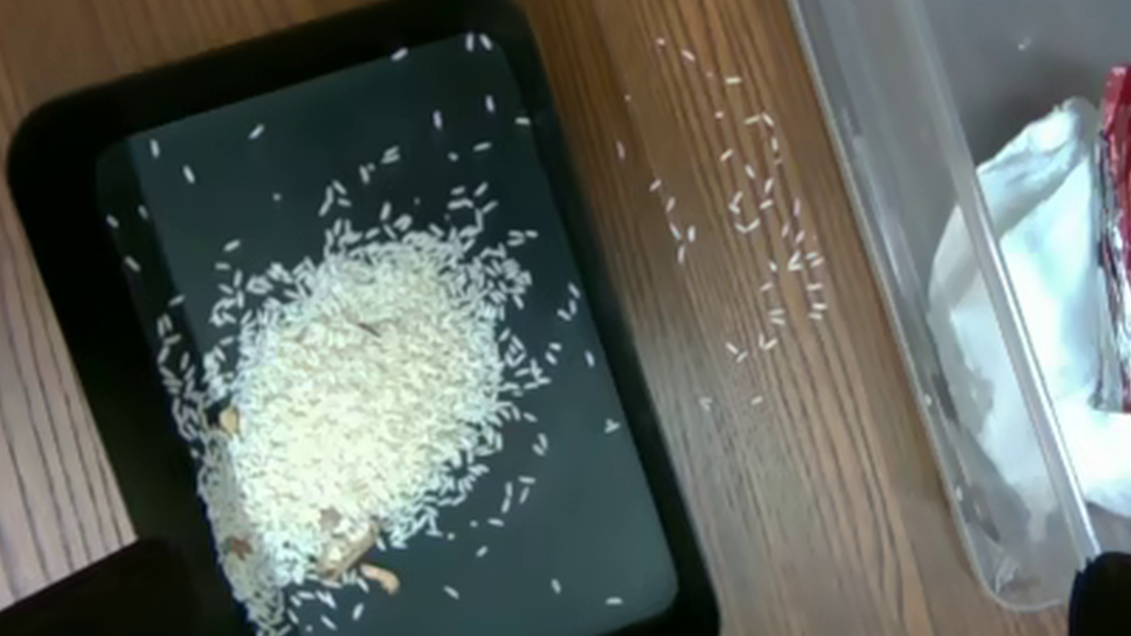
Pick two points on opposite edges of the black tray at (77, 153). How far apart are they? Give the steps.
Physical size ~ 19.2 cm
Edges: (120, 477), (619, 312)
Apparent size = sqrt((619 - 120)**2 + (477 - 312)**2) = 526 px
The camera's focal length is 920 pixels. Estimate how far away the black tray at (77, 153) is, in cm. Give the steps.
Depth = focal length * physical size / apparent size = 920 * 19.2 / 526 = 33.6 cm
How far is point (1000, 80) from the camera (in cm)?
38.3
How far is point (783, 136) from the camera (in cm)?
37.8
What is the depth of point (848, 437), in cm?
38.4
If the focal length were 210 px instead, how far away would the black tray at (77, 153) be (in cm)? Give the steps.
Depth = focal length * physical size / apparent size = 210 * 19.2 / 526 = 7.7 cm
